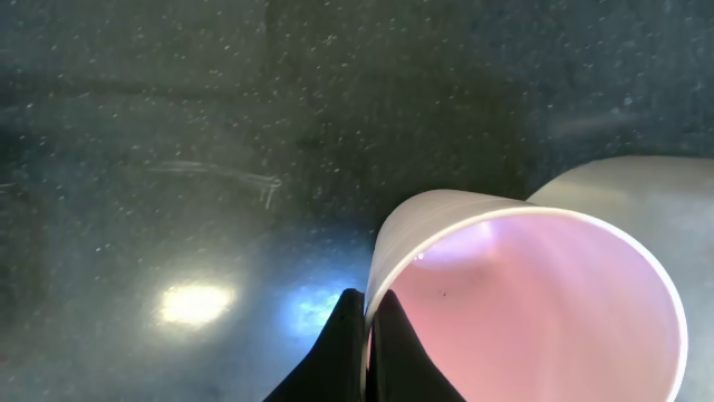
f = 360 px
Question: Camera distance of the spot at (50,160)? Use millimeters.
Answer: It's roughly 147 mm from the lens.

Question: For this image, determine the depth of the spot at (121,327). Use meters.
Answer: The spot at (121,327) sits about 0.157 m away.

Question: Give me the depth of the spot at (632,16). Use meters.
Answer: Somewhere near 0.168 m.

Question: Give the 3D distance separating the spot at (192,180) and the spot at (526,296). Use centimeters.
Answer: Straight line: 13.6 cm.

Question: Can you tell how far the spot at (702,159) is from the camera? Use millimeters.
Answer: Somewhere near 179 mm.

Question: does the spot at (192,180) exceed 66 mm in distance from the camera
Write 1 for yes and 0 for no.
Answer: 1

